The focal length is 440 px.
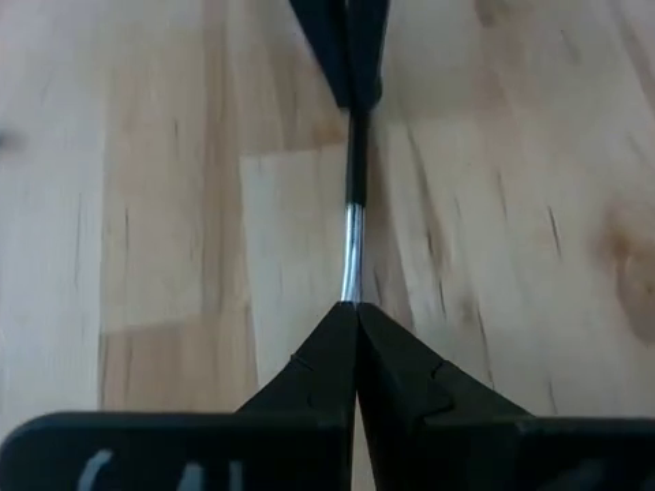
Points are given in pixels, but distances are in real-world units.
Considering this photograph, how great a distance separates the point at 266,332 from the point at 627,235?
107 millimetres

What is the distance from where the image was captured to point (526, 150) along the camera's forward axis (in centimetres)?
13.8

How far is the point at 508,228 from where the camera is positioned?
129mm

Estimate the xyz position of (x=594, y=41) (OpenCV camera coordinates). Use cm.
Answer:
(9.1, -6.9, 15.1)

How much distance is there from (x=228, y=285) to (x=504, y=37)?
12.5 cm

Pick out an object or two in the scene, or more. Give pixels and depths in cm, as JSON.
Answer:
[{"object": "silver ferrule", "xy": [352, 259], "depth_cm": 12.7}]

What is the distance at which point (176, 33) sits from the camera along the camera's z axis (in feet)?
0.516

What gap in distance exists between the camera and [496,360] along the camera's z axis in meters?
0.117

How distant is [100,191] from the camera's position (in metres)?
0.137

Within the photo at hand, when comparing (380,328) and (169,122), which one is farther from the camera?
(169,122)

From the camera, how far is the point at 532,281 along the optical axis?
0.124 meters

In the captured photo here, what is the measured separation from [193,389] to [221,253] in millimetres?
39

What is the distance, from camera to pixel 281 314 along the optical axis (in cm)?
12.3

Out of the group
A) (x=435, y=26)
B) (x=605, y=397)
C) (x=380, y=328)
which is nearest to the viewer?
(x=380, y=328)

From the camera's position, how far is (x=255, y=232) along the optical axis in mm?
131

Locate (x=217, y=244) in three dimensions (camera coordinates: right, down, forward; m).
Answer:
(-0.033, 0.000, 0.130)

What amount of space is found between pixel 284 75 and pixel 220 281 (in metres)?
0.074

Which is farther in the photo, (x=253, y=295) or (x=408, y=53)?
(x=408, y=53)
